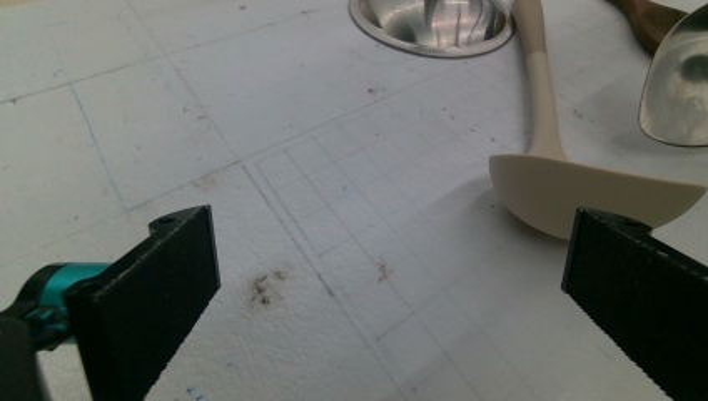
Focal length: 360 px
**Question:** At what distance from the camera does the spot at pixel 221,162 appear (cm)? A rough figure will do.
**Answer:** 21 centimetres

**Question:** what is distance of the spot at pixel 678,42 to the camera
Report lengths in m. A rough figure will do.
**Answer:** 0.23 metres

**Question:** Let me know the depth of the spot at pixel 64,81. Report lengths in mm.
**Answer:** 245 millimetres

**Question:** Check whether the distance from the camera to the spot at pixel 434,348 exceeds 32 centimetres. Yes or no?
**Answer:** no

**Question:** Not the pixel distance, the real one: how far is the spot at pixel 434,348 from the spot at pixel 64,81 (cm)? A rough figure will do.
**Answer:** 29 centimetres

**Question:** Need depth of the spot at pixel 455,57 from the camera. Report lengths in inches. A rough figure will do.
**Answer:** 11 inches

